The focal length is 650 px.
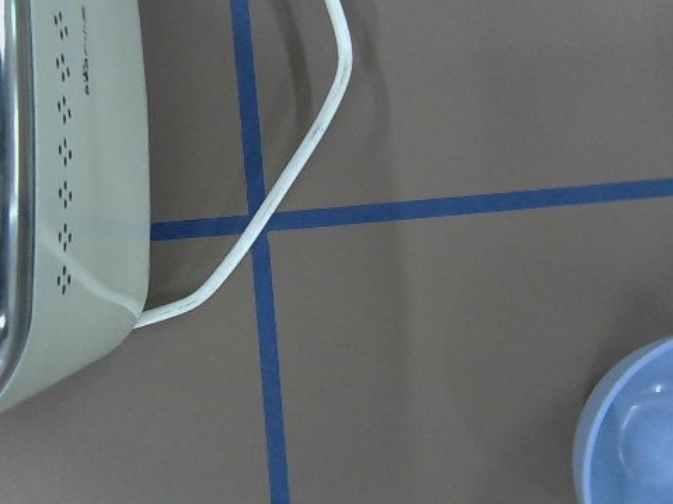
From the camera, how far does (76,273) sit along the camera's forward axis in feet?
0.69

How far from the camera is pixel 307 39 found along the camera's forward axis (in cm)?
35.2

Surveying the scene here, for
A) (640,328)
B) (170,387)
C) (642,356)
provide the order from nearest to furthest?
(642,356), (170,387), (640,328)

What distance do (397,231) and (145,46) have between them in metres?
0.17

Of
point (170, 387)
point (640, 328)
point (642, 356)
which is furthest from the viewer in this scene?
point (640, 328)

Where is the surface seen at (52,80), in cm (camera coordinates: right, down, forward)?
(-8.6, -5.2, 19.2)

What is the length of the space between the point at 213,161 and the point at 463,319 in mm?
160

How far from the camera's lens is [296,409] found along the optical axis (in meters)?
0.35

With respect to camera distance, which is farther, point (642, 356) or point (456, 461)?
point (456, 461)

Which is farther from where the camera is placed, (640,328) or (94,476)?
(640,328)

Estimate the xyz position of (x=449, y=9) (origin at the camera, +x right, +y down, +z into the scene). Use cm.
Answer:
(6.2, -13.4, 35.8)

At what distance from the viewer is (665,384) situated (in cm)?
35.7

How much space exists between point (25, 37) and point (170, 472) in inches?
9.69

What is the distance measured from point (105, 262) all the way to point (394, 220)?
163mm

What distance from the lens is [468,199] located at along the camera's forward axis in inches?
14.11

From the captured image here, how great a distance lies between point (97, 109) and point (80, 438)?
0.625ft

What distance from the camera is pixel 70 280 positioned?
206 mm

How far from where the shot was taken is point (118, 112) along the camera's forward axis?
0.27 meters

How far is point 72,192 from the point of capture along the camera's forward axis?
0.21 m

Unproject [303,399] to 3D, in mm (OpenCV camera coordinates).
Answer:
(-18, 79, 351)

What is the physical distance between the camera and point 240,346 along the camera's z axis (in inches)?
13.71

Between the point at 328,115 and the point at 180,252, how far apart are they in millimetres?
108
